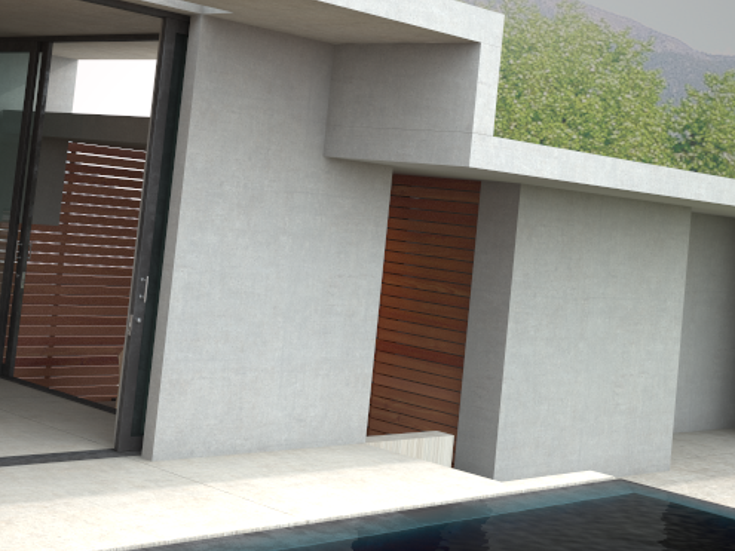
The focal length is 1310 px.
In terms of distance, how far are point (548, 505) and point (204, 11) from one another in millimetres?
4361

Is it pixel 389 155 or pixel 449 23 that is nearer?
pixel 449 23

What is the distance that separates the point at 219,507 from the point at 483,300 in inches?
196

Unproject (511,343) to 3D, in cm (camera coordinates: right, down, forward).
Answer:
(137, 64, 1279)

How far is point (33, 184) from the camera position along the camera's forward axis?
12329 mm

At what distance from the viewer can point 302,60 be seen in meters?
10.3

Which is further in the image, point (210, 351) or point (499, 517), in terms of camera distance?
point (210, 351)

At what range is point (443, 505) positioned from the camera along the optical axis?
9.36 meters

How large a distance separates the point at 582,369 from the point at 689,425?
5423mm

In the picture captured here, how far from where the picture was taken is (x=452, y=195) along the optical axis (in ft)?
44.3

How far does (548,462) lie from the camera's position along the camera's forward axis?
13.4 metres

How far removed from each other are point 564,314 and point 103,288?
556cm

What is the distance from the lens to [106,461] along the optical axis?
950 centimetres

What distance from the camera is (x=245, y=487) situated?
918 centimetres

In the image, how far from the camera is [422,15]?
903 centimetres

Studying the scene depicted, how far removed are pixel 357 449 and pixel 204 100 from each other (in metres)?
3.26

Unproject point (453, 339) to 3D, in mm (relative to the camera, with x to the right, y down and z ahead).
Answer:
(862, 627, 13458)

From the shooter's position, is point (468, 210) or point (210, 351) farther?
point (468, 210)

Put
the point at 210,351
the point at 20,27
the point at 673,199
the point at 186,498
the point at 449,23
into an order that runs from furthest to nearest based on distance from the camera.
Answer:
the point at 673,199 → the point at 20,27 → the point at 210,351 → the point at 449,23 → the point at 186,498

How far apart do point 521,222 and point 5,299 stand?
196 inches

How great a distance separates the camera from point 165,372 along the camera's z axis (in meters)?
9.65

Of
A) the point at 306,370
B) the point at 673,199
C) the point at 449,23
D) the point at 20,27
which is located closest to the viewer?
the point at 449,23

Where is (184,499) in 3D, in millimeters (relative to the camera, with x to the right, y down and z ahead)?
(-1177, 1425, 8640)
